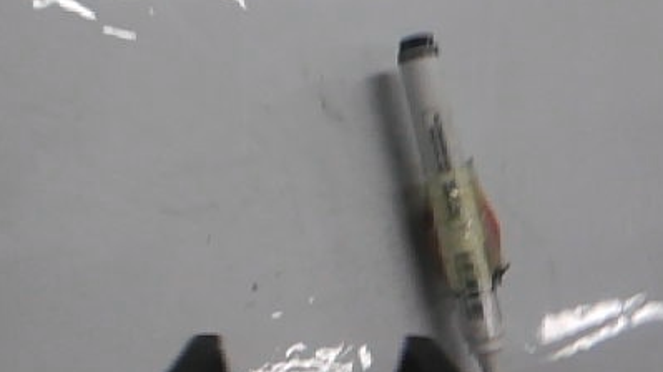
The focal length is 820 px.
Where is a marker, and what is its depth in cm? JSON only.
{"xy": [466, 223], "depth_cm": 27.5}
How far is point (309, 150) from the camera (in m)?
0.282
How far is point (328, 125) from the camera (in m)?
0.286
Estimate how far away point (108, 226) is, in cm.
25.6
